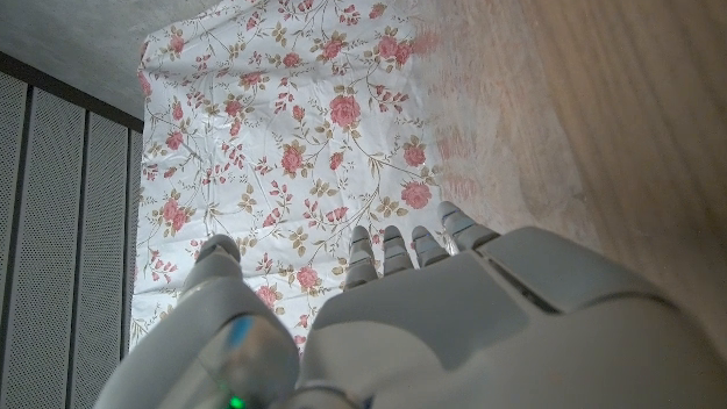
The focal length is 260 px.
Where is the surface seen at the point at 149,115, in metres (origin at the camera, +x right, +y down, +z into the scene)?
(-0.703, -0.268, 0.835)

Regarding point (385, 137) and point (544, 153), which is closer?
point (544, 153)

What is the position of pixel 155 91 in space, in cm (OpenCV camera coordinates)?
(-68.9, -34.4, 84.3)

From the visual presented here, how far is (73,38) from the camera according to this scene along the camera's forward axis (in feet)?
3.330

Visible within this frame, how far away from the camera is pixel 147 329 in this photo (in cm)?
65.8

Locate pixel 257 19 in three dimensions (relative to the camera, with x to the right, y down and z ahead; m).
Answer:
(-0.330, -0.530, 0.808)

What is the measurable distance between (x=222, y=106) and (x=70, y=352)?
120.9 centimetres

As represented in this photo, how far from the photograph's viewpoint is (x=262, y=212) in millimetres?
676

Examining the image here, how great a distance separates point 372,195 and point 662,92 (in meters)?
0.538

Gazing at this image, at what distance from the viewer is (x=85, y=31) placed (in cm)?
99.8

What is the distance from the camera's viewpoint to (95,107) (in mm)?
1311

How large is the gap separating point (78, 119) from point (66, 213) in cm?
43.5

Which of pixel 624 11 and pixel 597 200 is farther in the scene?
pixel 597 200

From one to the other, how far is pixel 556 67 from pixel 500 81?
0.069 metres

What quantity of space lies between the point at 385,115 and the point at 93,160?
153.0cm

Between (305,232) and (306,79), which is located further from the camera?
(306,79)

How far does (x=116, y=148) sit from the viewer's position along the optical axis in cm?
138.1

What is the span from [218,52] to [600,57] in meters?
1.008

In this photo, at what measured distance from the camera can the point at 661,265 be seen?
9.8cm

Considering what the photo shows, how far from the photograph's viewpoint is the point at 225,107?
749mm

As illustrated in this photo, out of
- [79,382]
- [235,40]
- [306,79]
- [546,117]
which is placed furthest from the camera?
[79,382]

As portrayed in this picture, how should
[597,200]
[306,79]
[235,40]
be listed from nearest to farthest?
[597,200], [306,79], [235,40]

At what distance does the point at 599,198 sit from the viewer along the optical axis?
12.3cm
